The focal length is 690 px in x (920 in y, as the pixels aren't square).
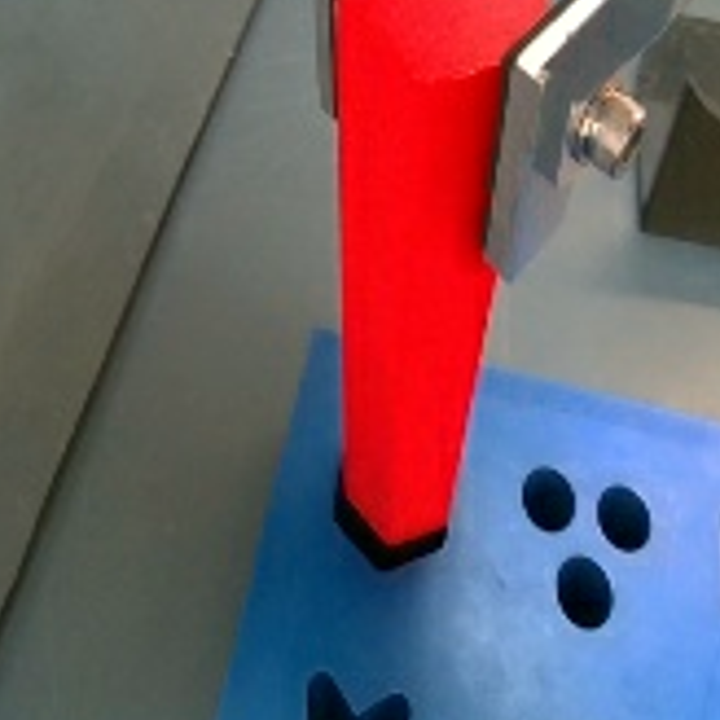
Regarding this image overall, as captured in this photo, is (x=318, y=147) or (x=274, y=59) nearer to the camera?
(x=318, y=147)

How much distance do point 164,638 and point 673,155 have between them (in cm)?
28.1

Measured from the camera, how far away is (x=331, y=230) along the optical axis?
0.36m

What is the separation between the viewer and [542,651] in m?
0.22

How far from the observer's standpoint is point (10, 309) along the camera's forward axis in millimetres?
288

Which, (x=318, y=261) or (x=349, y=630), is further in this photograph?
(x=318, y=261)

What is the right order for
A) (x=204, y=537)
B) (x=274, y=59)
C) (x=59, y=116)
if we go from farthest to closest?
1. (x=274, y=59)
2. (x=59, y=116)
3. (x=204, y=537)

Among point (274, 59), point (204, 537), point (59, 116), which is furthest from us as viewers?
point (274, 59)

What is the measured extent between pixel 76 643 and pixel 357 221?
192mm

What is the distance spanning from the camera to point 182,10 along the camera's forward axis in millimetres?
386

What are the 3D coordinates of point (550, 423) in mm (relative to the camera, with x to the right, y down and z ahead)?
(71, 18, 255)

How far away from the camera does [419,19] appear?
0.12 metres

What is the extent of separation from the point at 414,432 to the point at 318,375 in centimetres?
8.4

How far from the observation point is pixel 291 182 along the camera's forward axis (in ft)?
1.23

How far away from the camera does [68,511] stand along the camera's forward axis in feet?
0.97

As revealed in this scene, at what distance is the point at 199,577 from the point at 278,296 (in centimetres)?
10.9

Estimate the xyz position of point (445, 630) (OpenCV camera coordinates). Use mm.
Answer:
(28, 64, 224)

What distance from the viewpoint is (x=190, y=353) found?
330 mm

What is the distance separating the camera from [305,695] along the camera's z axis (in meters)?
0.22

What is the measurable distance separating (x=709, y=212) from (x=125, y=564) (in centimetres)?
30.3

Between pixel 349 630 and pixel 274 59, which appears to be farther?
pixel 274 59

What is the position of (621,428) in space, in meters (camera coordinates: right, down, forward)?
(0.097, 0.019, 0.253)

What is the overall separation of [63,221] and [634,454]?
25.3 centimetres
